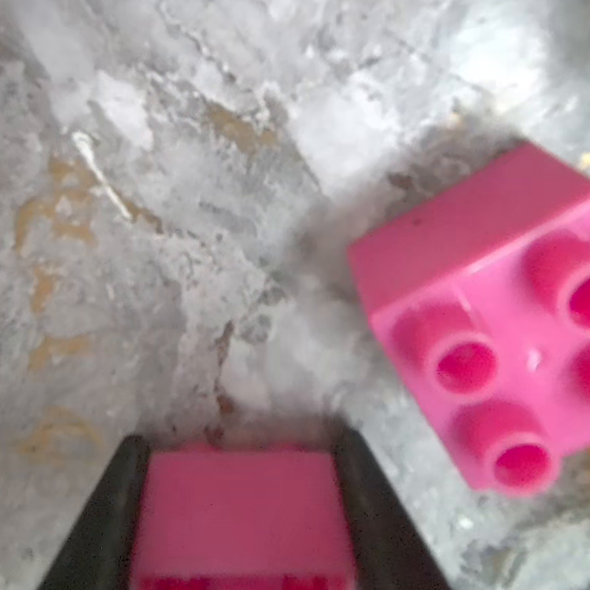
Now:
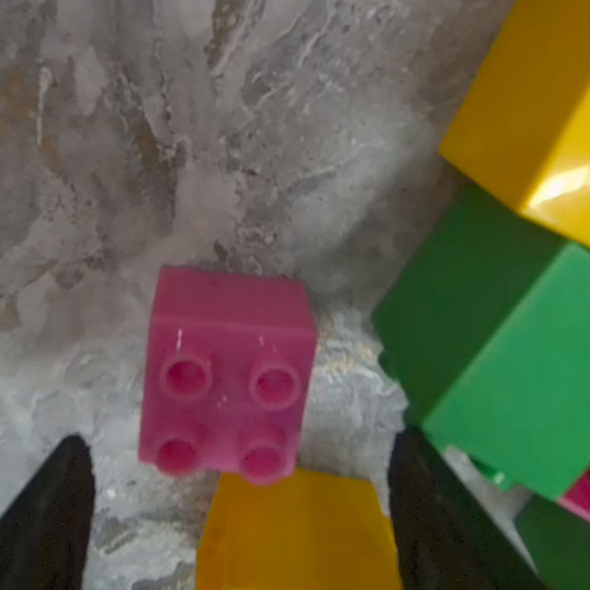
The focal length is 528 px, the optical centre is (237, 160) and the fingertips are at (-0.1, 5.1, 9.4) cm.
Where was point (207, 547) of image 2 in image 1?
out of view
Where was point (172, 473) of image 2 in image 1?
[528, 484]
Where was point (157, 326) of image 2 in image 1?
[386, 323]
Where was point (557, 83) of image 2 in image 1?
out of view
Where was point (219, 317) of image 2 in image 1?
[456, 263]
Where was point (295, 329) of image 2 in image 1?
[572, 208]
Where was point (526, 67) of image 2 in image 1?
out of view
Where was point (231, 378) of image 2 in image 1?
[527, 326]
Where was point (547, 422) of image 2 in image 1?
out of view
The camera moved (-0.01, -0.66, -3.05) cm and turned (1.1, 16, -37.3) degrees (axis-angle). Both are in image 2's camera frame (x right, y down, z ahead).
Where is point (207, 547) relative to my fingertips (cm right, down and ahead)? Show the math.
In image 1: out of view, so can't triangulate
Estimated depth ≈ 12.6 cm
Right of the camera ≈ -0.7 cm
Down from the camera ≈ 8.6 cm
From the fingertips = (right, down, depth) - fingertips = (-0.7, 8.6, 12.6) - (-0.1, 5.1, 9.4) = (-0.6, 3.5, 3.2) cm
If I closed now, would that point be between the fingertips? no
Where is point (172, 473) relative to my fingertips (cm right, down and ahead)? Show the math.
In image 1: (528, 484)
Lens distortion: small, but non-square pixels can throw off triangulation
Estimated depth ≈ 10.2 cm
Right of the camera ≈ -1.3 cm
Down from the camera ≈ 5.6 cm
From the fingertips = (right, down, depth) - fingertips = (-1.3, 5.6, 10.2) - (-0.1, 5.1, 9.4) = (-1.2, 0.5, 0.8) cm
If I closed now, would that point be between the fingertips? yes
